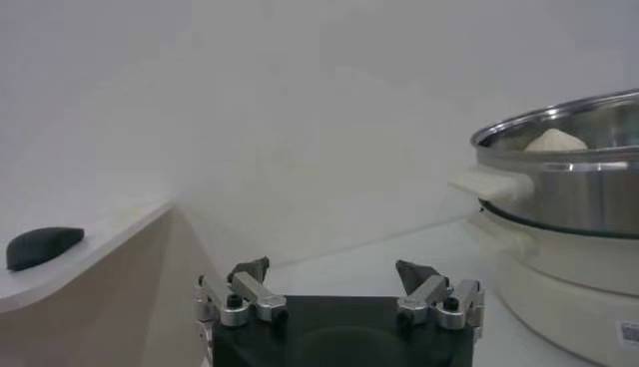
Input: I want to know how far pixel column 592, row 240 is from the camera. Roughly is fine.
Output: 27 cm
Input: I want to know how far pixel column 174, row 318 is from the camera. Roughly is fine.
Output: 74 cm
Input: I want to know how far pixel column 141, row 98 is from the camera. Roughly is fine.
Output: 61 cm
Input: I want to know how far pixel column 47, row 318 is from the camera. Roughly is fine.
Output: 73 cm
Input: I want to know how far pixel column 375, row 138 is from the camera. Roughly is fine.
Output: 64 cm
Input: I want to know how far pixel column 550, row 90 is from the camera. Roughly is fine.
Output: 63 cm
Input: If I'm looking through this camera, how far away is pixel column 514, row 131? Roughly is fine.
Output: 44 cm
Input: Not the pixel distance, the real one: how far is pixel column 141, row 98 from pixel column 550, row 90? Roughly is fine.
Output: 79 cm
